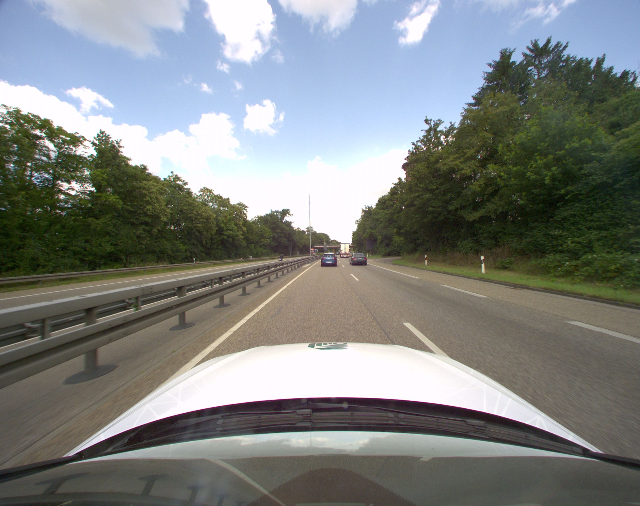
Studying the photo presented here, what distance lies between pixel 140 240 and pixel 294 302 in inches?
966

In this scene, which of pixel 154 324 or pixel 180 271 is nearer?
pixel 154 324

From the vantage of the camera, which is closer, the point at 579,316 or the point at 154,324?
the point at 154,324

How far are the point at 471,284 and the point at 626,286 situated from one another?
177 inches

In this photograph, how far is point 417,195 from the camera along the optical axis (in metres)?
23.7

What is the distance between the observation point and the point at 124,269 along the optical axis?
19.9 metres

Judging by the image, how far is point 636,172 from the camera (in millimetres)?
9382

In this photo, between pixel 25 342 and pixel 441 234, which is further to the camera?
pixel 441 234

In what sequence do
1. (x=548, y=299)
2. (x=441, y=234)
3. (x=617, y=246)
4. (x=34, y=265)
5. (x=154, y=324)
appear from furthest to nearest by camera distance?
1. (x=441, y=234)
2. (x=34, y=265)
3. (x=617, y=246)
4. (x=548, y=299)
5. (x=154, y=324)

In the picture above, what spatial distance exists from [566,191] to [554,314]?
9.94 m

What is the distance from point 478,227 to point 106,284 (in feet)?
88.8

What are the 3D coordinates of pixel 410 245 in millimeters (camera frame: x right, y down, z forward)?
(12343, -857, 34576)

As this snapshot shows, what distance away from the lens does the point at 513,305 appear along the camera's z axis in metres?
6.74

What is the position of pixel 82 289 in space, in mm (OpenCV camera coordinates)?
(-13507, 2091, 13344)

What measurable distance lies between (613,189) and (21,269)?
1269 inches

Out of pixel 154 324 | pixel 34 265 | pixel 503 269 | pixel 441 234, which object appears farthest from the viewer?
pixel 441 234

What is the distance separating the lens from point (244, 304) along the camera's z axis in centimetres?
725

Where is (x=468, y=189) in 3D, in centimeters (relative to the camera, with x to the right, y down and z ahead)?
(1092, -467, 1820)

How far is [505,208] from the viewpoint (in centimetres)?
1538

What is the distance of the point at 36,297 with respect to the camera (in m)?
10.9

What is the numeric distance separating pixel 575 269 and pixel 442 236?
48.6ft

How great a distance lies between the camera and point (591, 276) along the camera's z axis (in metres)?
9.87

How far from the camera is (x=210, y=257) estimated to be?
40726 millimetres
